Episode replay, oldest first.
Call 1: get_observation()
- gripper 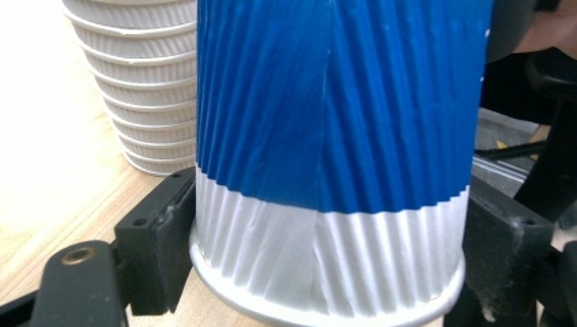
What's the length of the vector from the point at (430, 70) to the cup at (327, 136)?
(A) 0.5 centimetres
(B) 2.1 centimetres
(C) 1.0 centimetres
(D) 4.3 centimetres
B
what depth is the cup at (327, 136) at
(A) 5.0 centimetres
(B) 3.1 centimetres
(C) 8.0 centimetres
A
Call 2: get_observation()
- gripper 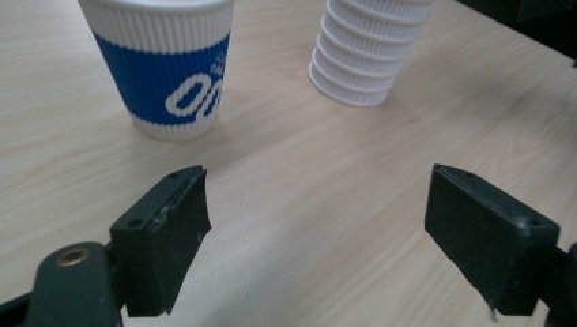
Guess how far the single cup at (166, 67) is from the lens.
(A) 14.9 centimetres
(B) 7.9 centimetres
A
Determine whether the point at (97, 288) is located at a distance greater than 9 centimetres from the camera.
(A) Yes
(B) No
B
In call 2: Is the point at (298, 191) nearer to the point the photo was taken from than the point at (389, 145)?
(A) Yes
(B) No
A
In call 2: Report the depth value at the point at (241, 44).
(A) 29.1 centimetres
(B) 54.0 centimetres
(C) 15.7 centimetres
A
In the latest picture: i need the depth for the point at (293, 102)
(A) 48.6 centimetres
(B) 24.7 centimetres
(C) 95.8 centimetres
B
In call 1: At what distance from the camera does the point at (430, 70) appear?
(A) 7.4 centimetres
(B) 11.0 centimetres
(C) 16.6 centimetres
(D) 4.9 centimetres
D
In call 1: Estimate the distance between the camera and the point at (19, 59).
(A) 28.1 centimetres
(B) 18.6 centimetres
A
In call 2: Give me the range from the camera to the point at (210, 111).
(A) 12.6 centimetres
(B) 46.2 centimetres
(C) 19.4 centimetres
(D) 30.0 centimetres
C
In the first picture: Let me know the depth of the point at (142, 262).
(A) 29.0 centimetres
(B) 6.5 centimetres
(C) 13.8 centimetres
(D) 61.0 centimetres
B
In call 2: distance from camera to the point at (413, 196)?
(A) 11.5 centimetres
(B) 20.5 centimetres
B
